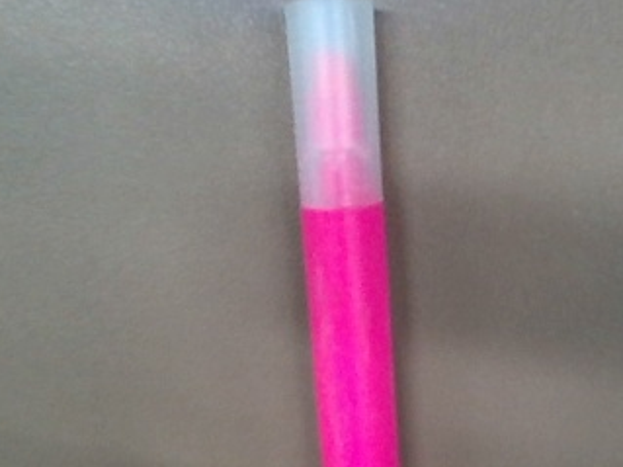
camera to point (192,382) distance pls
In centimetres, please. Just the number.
15.5
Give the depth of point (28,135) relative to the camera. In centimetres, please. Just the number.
15.3
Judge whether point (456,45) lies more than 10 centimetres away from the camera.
yes
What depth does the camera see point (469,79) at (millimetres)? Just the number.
137
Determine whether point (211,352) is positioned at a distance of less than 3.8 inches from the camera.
no
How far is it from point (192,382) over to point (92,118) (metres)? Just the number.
0.054
